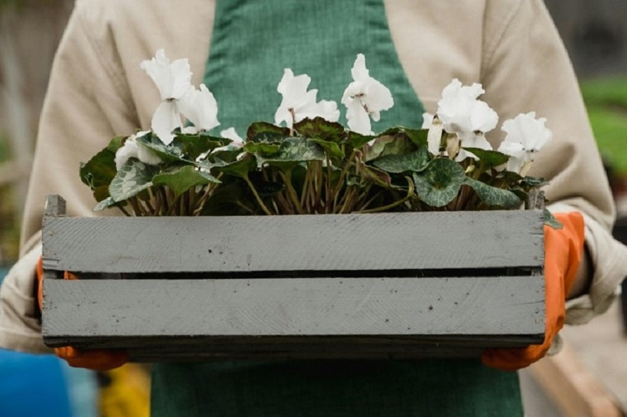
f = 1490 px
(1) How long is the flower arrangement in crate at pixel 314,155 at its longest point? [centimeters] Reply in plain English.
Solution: It measures roughly 46cm.
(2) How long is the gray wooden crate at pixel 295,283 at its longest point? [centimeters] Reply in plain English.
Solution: It measures roughly 47cm.
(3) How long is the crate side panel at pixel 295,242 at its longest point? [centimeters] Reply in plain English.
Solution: It measures roughly 46cm.
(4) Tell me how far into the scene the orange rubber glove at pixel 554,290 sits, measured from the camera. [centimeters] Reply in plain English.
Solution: The orange rubber glove at pixel 554,290 sits about 149cm away.
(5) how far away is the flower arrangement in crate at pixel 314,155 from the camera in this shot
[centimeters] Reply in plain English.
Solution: It's 141cm away.
